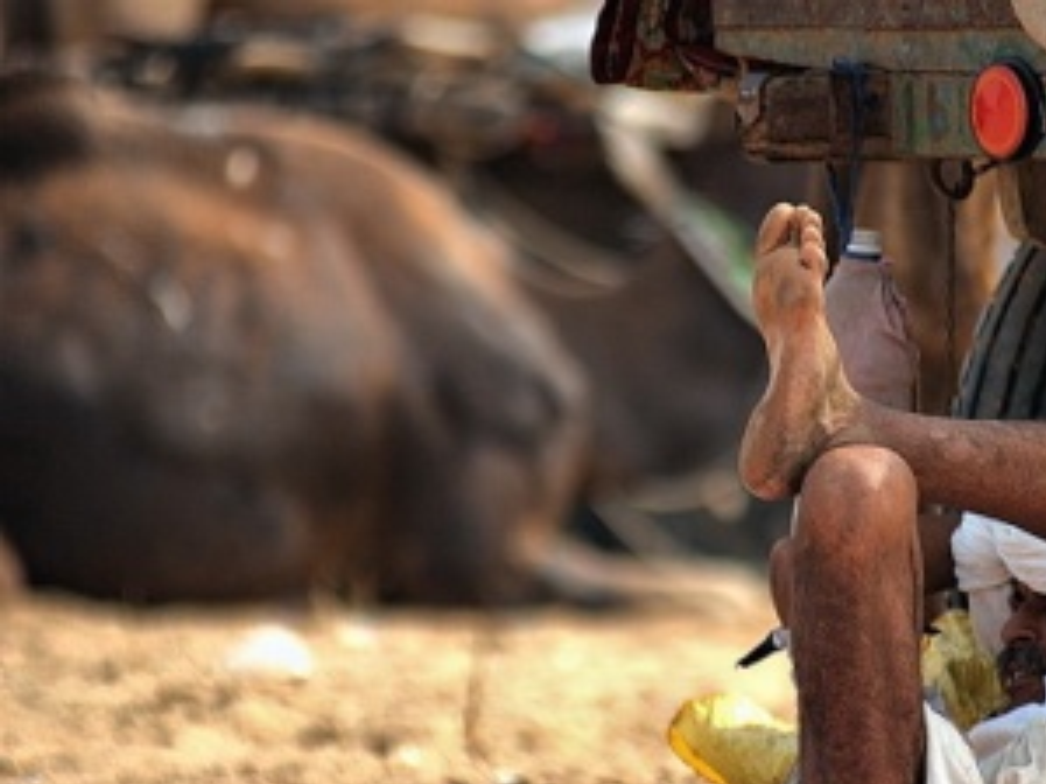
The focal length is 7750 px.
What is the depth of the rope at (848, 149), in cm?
1174.2
